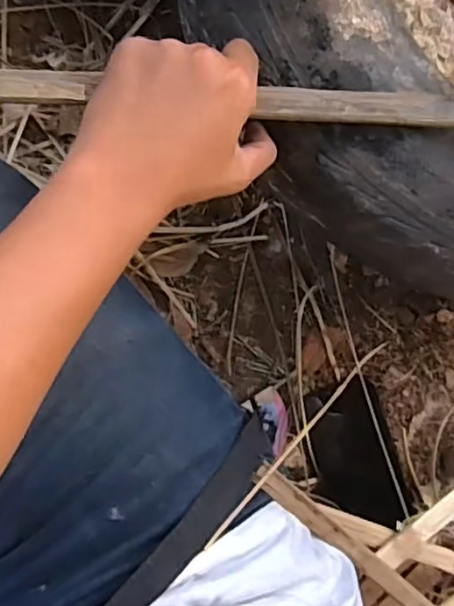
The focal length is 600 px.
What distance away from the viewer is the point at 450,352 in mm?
585

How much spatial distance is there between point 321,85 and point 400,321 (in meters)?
0.31

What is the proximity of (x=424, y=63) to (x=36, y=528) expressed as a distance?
395 millimetres

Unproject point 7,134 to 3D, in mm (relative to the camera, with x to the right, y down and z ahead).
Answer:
(-191, -151, 528)

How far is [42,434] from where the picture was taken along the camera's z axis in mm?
403

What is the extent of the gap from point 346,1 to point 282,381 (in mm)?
344

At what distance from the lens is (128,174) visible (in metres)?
0.29

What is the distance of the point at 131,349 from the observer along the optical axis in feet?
1.37

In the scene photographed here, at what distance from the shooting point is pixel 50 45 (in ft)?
1.71

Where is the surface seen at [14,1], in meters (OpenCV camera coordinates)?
(-0.184, -0.266, 0.512)

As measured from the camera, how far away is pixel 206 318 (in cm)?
56.5

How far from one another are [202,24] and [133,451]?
28.3cm

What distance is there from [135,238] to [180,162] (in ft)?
0.15

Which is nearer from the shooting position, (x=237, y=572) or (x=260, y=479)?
(x=237, y=572)

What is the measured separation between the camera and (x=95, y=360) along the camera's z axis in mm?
406

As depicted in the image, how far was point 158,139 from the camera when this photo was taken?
301mm

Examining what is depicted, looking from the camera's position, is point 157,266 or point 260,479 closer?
point 260,479

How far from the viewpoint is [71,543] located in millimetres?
418

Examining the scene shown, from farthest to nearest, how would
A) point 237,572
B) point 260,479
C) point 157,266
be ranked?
1. point 157,266
2. point 260,479
3. point 237,572

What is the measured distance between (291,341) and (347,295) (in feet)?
0.23

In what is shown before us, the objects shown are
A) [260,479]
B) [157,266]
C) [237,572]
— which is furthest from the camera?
[157,266]

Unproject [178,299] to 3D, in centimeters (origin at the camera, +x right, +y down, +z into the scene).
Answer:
(-4.2, -0.7, 55.3)
